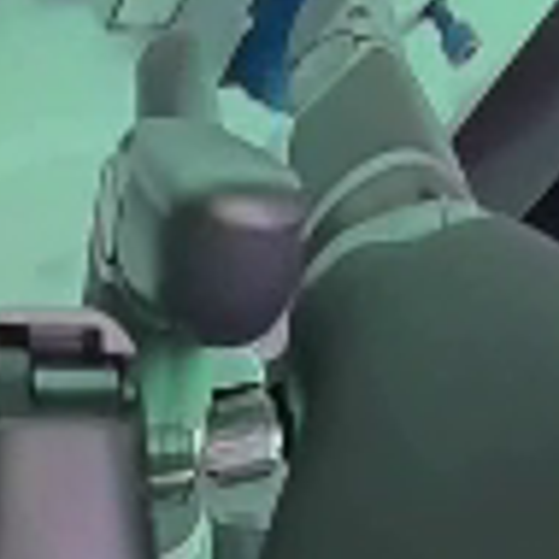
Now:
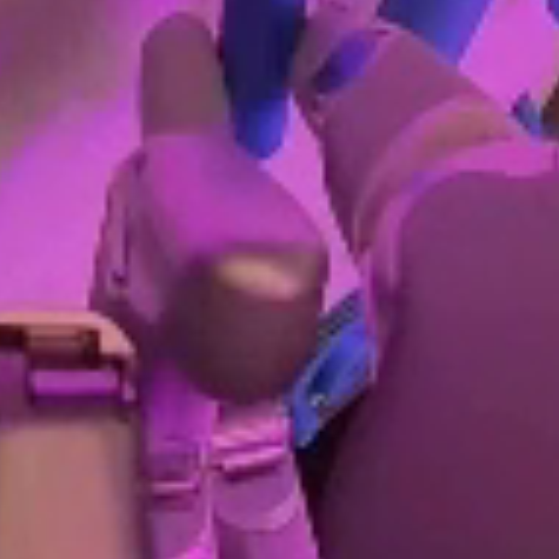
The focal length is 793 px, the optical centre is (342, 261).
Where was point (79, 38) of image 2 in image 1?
out of view
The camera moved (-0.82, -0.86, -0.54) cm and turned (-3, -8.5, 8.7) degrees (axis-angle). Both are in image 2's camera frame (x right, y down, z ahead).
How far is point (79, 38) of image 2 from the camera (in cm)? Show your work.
Match in image 1: out of view, so can't triangulate
Estimated depth ≈ 13.8 cm
